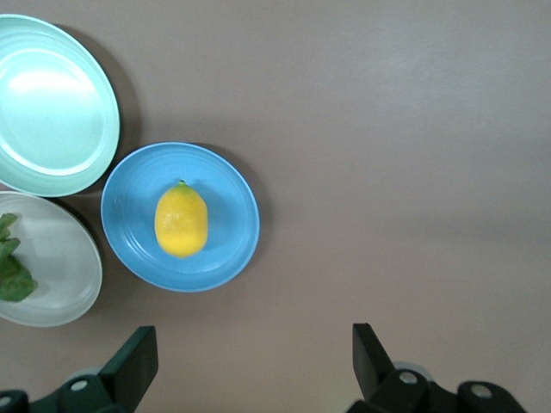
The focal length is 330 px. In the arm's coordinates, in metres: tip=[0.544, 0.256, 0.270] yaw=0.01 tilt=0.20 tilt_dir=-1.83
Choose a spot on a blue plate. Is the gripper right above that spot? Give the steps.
Blue plate: pixel (151, 169)
Where the gripper would land: (277, 191)
Gap right in the image: about -0.153 m
Gap up in the image: about 0.031 m
Image right, in the arm's axes = (cos(yaw), sin(yaw)) = (cos(0.01), sin(0.01)) = (1.000, 0.010)
Image up, in the arm's axes = (-sin(yaw), cos(yaw)) = (-0.010, 1.000)
Move = gap right * image right + gap up * image up = -0.153 * (1.000, 0.010) + 0.031 * (-0.010, 1.000) = (-0.153, 0.029) m
Goal = tip + move = (0.544, 0.256) + (-0.153, 0.029) = (0.391, 0.285) m
Length of the move = sqrt((-0.153)^2 + 0.029^2) = 0.156 m
Lined up (within 0.02 m)? 0.156 >= 0.02, so no
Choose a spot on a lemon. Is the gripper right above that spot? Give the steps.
Lemon: pixel (181, 212)
Where the gripper would land: (277, 191)
Gap right in the image: about -0.104 m
Gap up in the image: about -0.009 m
Image right, in the arm's axes = (cos(yaw), sin(yaw)) = (cos(0.01), sin(0.01)) = (1.000, 0.010)
Image up, in the arm's axes = (-sin(yaw), cos(yaw)) = (-0.010, 1.000)
Move = gap right * image right + gap up * image up = -0.104 * (1.000, 0.010) + (-0.009) * (-0.010, 1.000) = (-0.104, -0.010) m
Goal = tip + move = (0.544, 0.256) + (-0.104, -0.010) = (0.440, 0.246) m
Length of the move = sqrt((-0.104)^2 + (-0.010)^2) = 0.104 m
Lined up (within 0.02 m)? 0.104 >= 0.02, so no
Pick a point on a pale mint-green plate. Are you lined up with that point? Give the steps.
Pale mint-green plate: pixel (60, 122)
Where the gripper would land: (277, 191)
Gap right in the image: about -0.258 m
Gap up in the image: about 0.089 m
Image right, in the arm's axes = (cos(yaw), sin(yaw)) = (cos(0.01), sin(0.01)) = (1.000, 0.010)
Image up, in the arm's axes = (-sin(yaw), cos(yaw)) = (-0.010, 1.000)
Move = gap right * image right + gap up * image up = -0.258 * (1.000, 0.010) + 0.089 * (-0.010, 1.000) = (-0.259, 0.086) m
Goal = tip + move = (0.544, 0.256) + (-0.259, 0.086) = (0.285, 0.342) m
Length of the move = sqrt((-0.259)^2 + 0.086^2) = 0.273 m
Lined up (within 0.02 m)? 0.273 >= 0.02, so no
